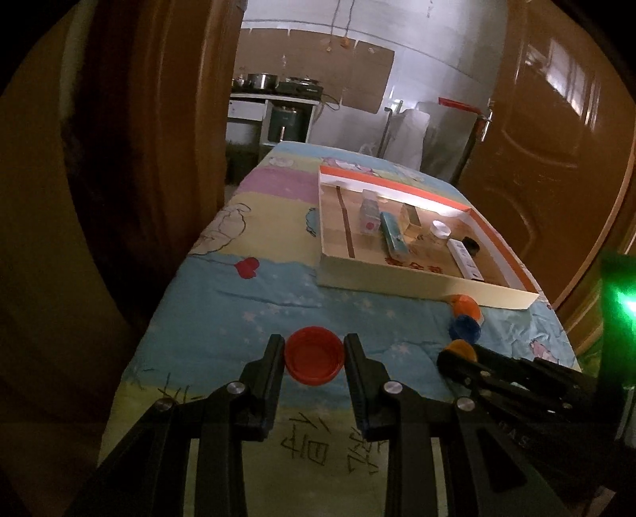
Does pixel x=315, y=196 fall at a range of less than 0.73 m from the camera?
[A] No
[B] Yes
B
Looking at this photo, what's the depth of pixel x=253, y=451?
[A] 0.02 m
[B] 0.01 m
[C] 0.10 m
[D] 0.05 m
C
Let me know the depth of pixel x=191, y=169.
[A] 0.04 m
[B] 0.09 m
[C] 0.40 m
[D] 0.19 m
D
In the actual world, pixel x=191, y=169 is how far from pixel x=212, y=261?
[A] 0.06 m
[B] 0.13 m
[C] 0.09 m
C
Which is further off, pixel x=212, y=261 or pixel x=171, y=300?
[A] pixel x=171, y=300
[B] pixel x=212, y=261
B
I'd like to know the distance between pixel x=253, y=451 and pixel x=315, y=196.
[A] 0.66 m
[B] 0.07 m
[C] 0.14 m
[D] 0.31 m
D
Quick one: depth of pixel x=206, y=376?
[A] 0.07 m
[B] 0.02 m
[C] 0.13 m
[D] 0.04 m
C
